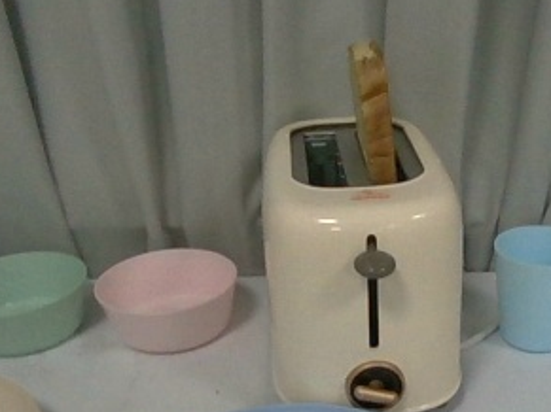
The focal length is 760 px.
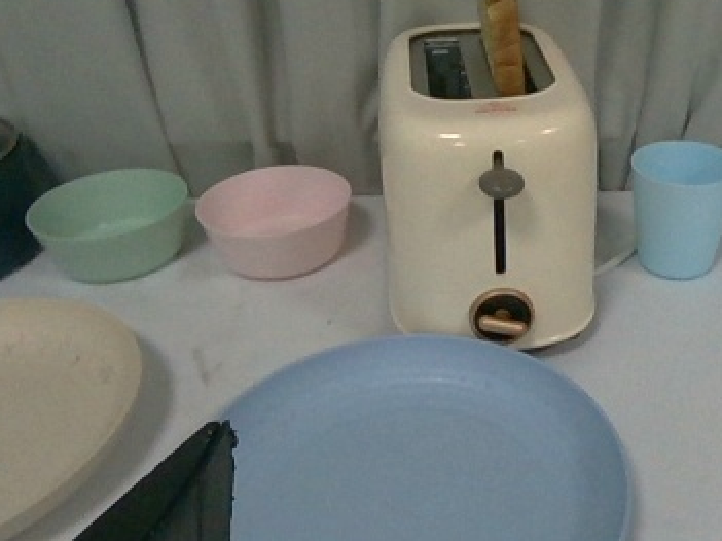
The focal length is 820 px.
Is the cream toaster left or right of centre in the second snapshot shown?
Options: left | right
right
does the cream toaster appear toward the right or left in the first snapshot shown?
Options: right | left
right
